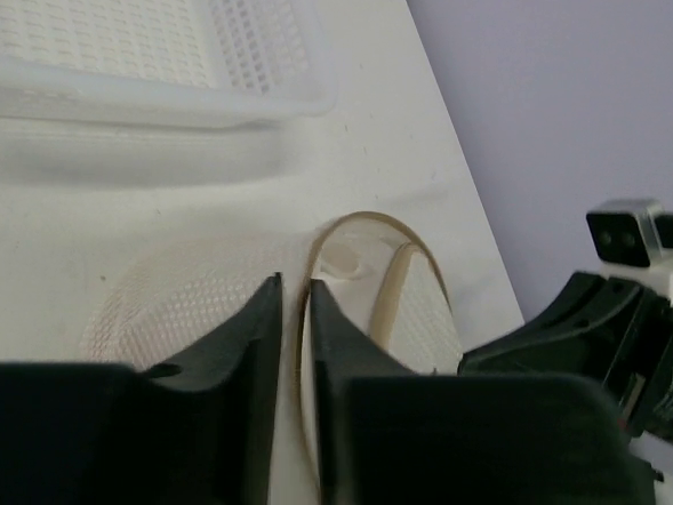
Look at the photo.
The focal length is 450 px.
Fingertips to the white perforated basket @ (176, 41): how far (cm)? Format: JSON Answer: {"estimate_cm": 32.3}
